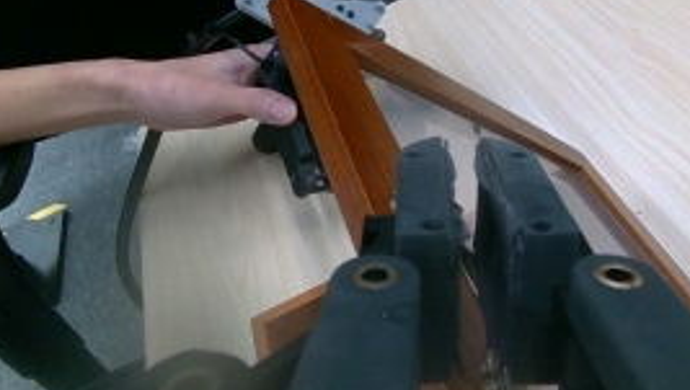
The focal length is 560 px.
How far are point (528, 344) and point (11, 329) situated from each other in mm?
573

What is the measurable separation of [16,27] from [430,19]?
56.7 cm

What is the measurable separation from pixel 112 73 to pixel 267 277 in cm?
17.4

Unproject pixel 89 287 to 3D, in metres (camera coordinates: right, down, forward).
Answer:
(-0.637, 0.230, 1.514)

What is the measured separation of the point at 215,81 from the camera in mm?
377

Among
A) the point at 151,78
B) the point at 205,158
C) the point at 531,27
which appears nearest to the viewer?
the point at 151,78

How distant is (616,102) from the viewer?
1.250 ft

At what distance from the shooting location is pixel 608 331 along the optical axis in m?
0.061

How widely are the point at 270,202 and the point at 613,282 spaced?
38.5 cm

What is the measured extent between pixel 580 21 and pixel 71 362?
0.584 m

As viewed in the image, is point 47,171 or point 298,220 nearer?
point 298,220

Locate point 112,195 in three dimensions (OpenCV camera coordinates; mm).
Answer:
(-666, -4, 1717)

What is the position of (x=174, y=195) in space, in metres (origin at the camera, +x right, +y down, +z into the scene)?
(-0.140, -0.001, 0.489)

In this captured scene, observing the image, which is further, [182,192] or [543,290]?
[182,192]

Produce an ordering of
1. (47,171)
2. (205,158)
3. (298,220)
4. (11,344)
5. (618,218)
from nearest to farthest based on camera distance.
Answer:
(618,218) → (298,220) → (205,158) → (11,344) → (47,171)

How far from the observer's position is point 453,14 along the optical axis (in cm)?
50.7

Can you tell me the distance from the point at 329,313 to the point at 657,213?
318 millimetres

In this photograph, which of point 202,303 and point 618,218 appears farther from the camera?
point 202,303

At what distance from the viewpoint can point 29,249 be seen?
1.674 metres

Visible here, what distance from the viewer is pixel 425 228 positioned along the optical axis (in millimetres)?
83

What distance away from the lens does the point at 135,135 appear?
1.860m

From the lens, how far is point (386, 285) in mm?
71

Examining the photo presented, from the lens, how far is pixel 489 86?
43.5cm
